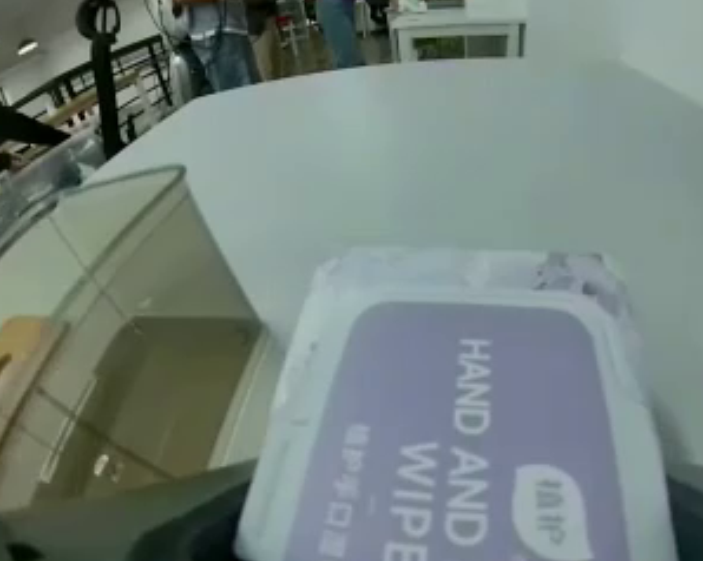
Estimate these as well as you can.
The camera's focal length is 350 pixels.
Estimate the distance that separates the container @ (x=128, y=317) and the spot at pixel (x=680, y=364). In millimeters, please. No need to be exact. 249 millimetres
Estimate the distance that separates the spot at pixel (x=692, y=206) and the spot at pixel (x=480, y=5). In millimeters, please. No need to be exact. 2319 millimetres
Estimate the distance that separates the spot at pixel (x=640, y=71) and the spot at pixel (x=225, y=288). In millimeters, please. No need to be exact. 809 millimetres
Estimate the distance that separates the spot at pixel (x=171, y=430) and the spot at pixel (x=378, y=206). In millimeters, please. No need to be exact. 214 millimetres
